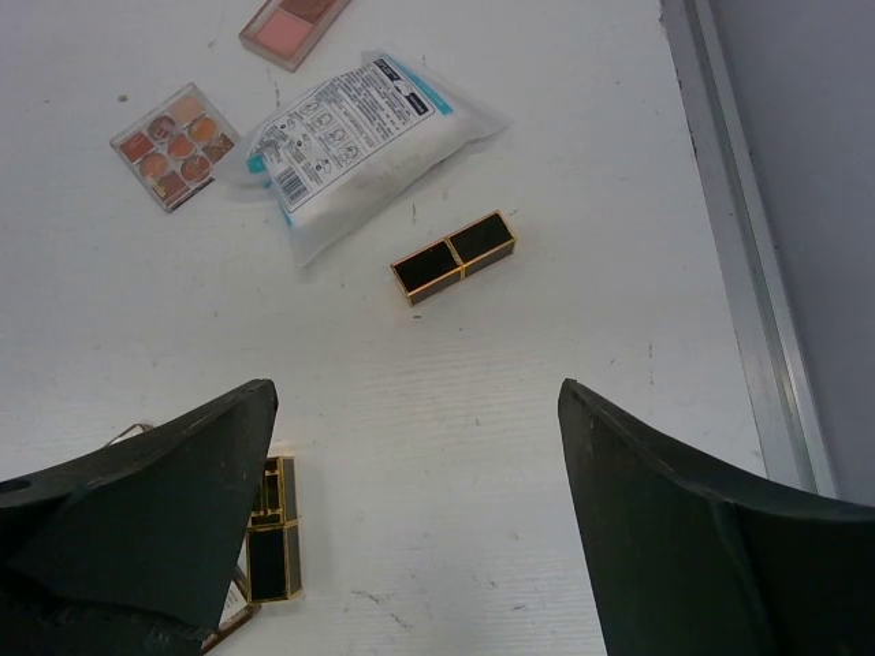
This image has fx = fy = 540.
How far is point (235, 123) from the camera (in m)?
0.367
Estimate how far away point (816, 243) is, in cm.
32.6
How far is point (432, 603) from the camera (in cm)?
29.1
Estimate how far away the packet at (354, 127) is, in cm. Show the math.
Physical span ≈ 7.7 cm
Opposite edges: (323, 82), (400, 191)
Span in the image = sqrt((400 - 323)^2 + (191 - 82)^2) = 133 px
Depth = focal length * physical span / span in the image = 540 * 7.7 / 133 = 31.3 cm
